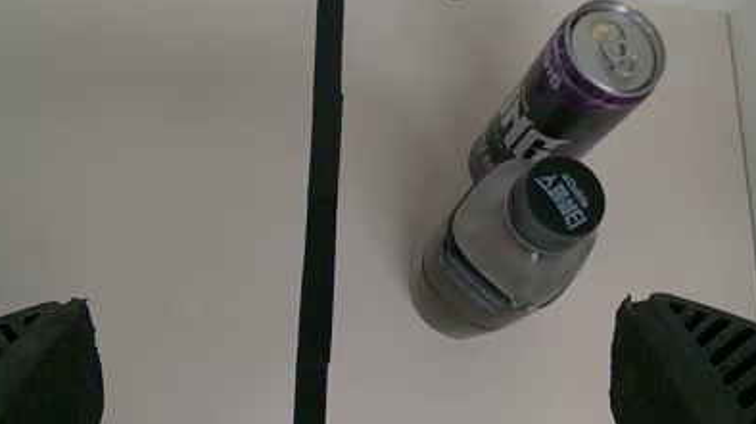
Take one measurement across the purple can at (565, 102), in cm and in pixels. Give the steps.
True size: about 5.2 cm
Edges: (525, 74), (606, 132)
Size in pixels = sqrt((606 - 525)^2 + (132 - 74)^2) = 100 px
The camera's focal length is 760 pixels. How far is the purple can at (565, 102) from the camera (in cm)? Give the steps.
Depth = focal length * true size / size in pixels = 760 * 5.2 / 100 = 39.5 cm
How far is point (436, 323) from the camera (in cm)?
45.6
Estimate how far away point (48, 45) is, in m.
0.462
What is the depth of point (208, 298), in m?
0.442
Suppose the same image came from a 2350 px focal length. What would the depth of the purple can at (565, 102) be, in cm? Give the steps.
Depth = focal length * true size / size in pixels = 2350 * 5.2 / 100 = 122.2 cm
